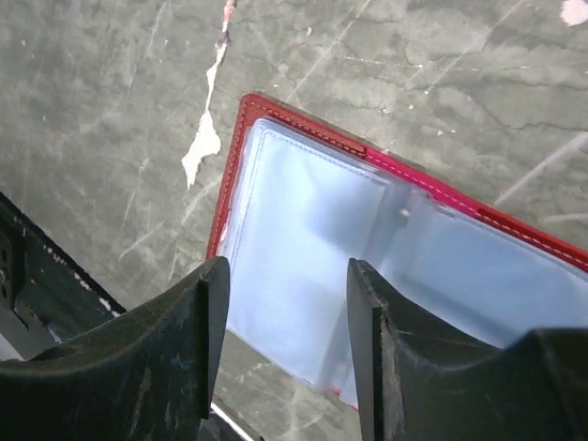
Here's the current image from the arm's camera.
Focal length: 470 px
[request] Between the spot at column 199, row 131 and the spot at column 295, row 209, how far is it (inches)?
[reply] 2.4 in.
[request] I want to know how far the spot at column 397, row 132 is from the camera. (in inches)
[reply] 6.2 in.
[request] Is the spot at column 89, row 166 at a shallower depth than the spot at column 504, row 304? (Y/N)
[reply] N.
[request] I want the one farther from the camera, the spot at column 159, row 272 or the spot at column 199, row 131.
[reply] The spot at column 159, row 272.
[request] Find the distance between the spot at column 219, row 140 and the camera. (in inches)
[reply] 8.1 in.
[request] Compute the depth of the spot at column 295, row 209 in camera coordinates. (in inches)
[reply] 7.3 in.
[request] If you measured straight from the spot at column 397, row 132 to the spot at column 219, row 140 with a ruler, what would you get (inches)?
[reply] 3.3 in.
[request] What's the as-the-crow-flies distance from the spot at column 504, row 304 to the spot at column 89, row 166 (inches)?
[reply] 9.0 in.
